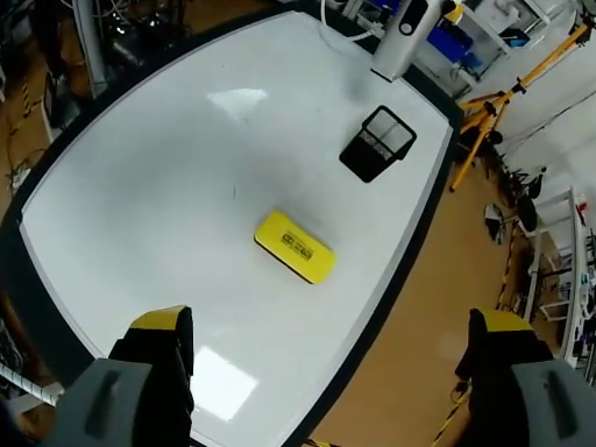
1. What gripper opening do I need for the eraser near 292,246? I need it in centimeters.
5.1 cm
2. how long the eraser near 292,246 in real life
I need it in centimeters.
11.5 cm
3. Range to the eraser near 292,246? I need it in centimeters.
31.4 cm
